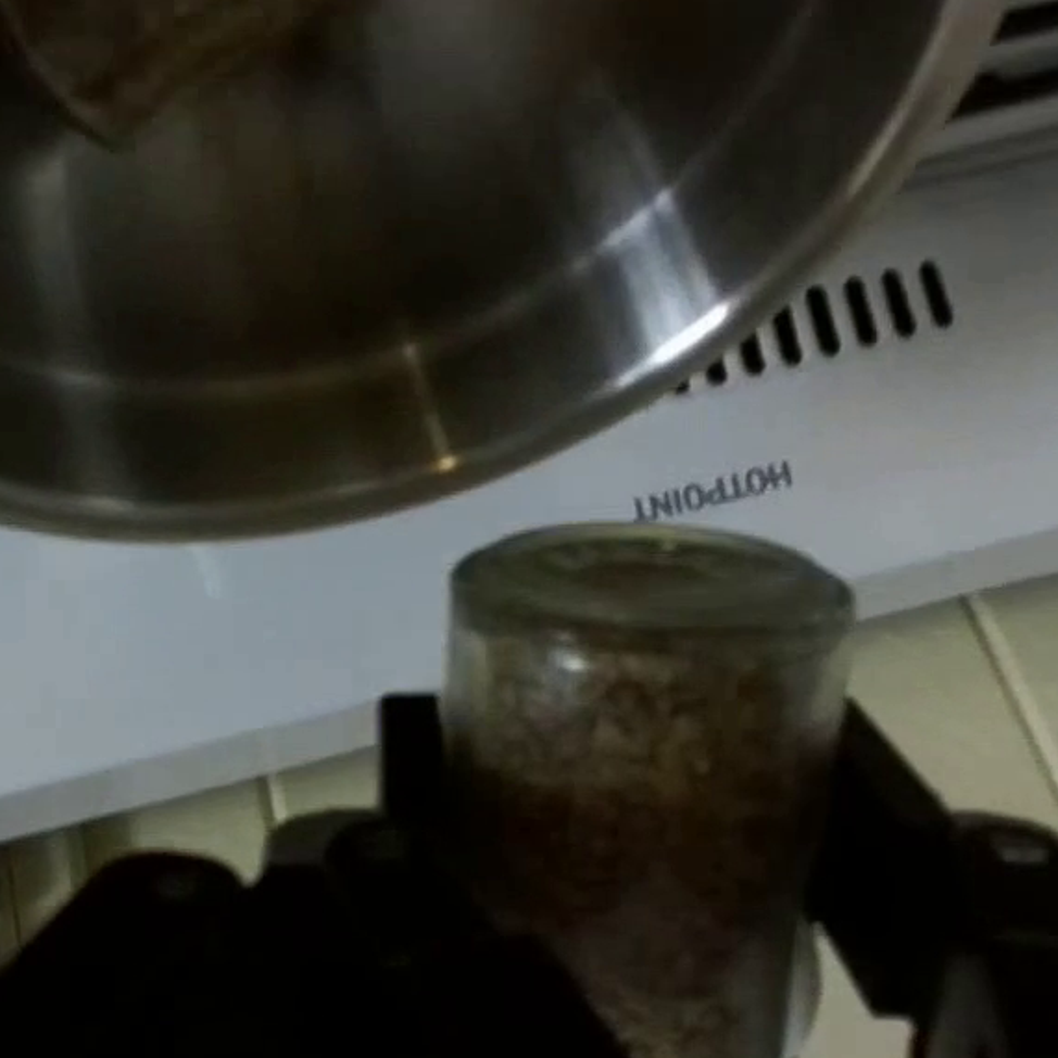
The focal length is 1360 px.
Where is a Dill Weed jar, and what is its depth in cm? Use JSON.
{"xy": [643, 682], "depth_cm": 12.9}
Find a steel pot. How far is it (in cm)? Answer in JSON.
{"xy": [256, 325], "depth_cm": 25.9}
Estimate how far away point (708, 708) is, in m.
0.130
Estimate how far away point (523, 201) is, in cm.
25.8
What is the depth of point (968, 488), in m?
0.369
